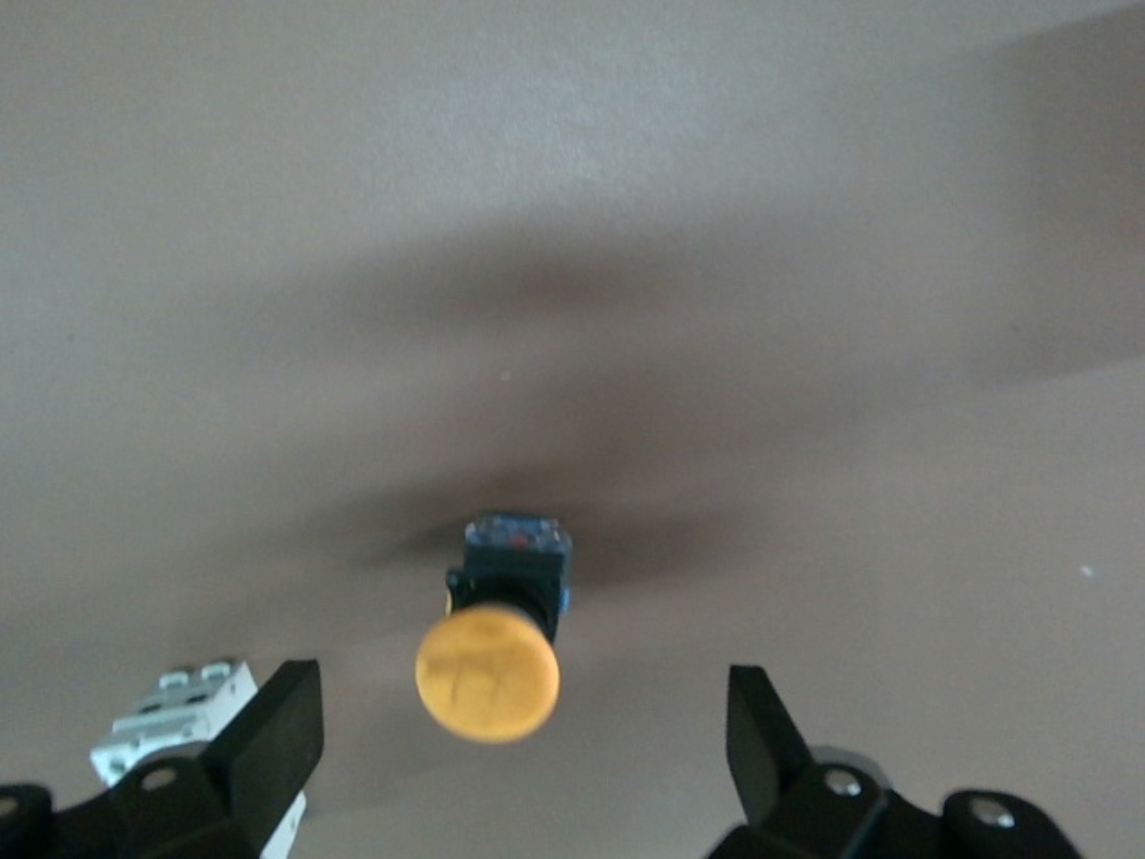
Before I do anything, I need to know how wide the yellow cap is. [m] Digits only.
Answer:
0.039
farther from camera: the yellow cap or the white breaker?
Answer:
white breaker
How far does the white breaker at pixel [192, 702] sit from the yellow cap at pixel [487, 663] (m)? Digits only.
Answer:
0.139
